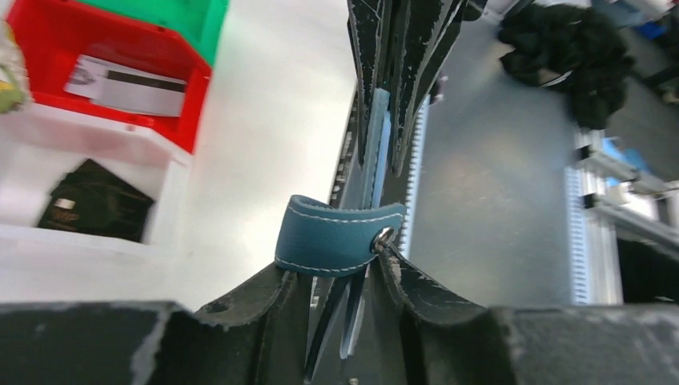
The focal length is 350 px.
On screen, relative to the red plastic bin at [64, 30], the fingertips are lower.
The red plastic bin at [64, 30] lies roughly 0.42 meters from the fingertips.
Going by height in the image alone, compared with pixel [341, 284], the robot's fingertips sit higher.
